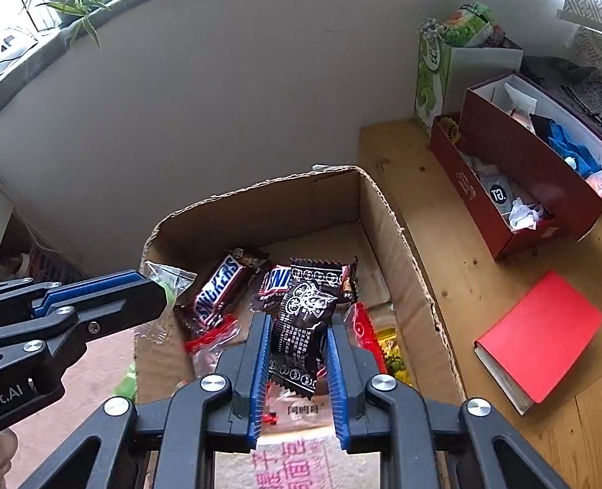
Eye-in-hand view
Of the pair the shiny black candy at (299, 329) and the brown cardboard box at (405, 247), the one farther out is the brown cardboard box.
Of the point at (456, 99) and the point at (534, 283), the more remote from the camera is the point at (456, 99).
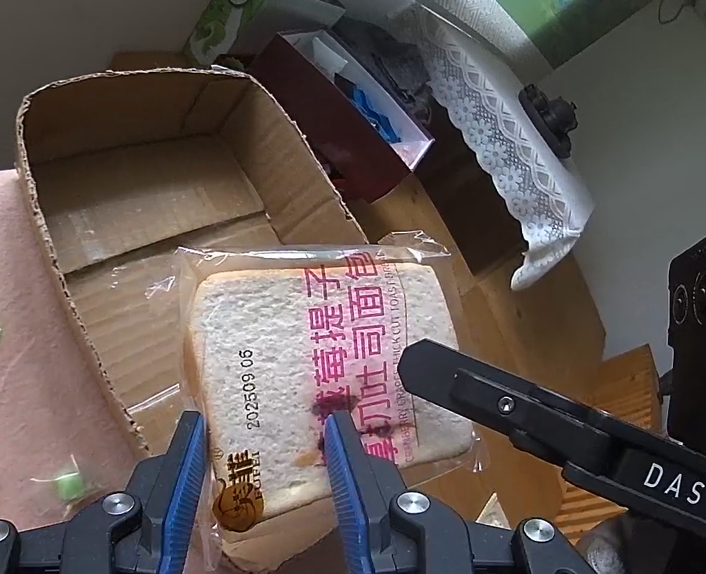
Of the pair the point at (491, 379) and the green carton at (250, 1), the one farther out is the green carton at (250, 1).
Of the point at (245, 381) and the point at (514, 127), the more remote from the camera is the point at (514, 127).
